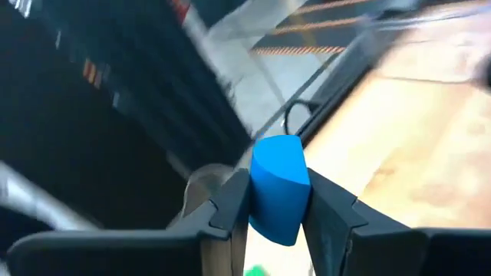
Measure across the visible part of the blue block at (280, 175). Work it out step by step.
Actual size ≈ 4.3 cm
Edges: (279, 243), (281, 135)
Apparent size = √((281 - 279)² + (243 - 135)²) = 108 px
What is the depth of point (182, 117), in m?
1.35
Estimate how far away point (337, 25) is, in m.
2.55
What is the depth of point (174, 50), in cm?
123.6
